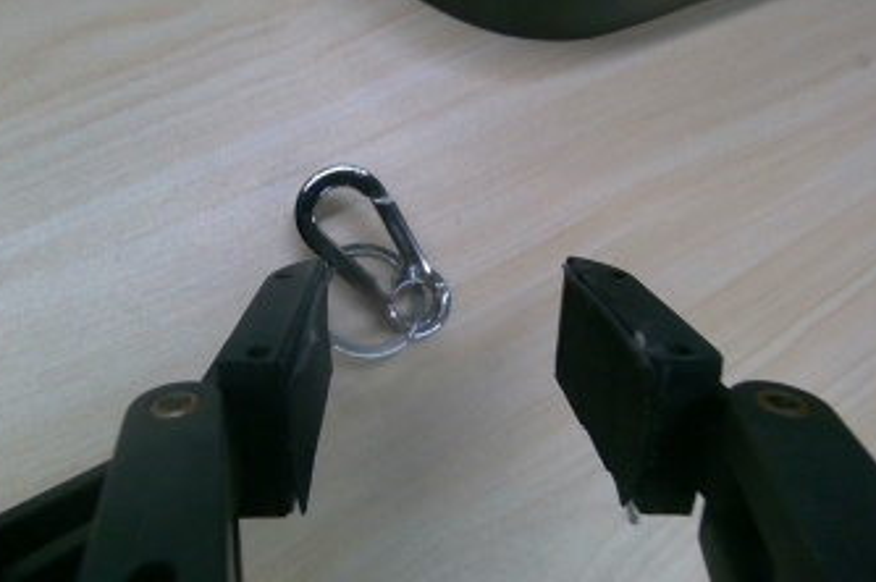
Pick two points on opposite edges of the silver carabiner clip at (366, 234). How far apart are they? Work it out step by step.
Physical size ≈ 4.8 cm
Edges: (345, 166), (401, 346)
Size in the image = sqrt((401 - 345)^2 + (346 - 166)^2) = 189 px
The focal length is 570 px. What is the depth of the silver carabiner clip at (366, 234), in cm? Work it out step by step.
Depth = focal length * physical size / size in the image = 570 * 4.8 / 189 = 14.5 cm
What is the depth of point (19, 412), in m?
0.125
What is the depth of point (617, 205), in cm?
17.1
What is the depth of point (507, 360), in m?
0.155
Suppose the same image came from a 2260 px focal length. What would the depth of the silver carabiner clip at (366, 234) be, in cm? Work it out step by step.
Depth = focal length * physical size / size in the image = 2260 * 4.8 / 189 = 57.4 cm
